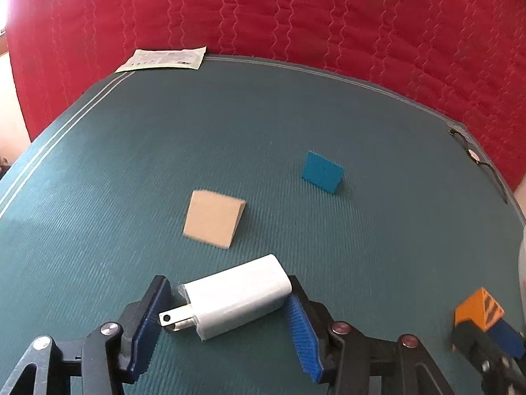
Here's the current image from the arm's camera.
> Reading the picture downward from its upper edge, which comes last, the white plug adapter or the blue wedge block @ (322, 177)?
the white plug adapter
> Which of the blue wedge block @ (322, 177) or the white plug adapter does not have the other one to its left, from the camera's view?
the white plug adapter
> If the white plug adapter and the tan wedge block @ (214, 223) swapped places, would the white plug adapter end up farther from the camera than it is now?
yes
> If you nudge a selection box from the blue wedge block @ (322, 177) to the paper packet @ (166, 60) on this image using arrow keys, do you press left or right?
left
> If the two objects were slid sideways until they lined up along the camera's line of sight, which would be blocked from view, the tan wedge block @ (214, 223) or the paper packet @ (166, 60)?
the paper packet
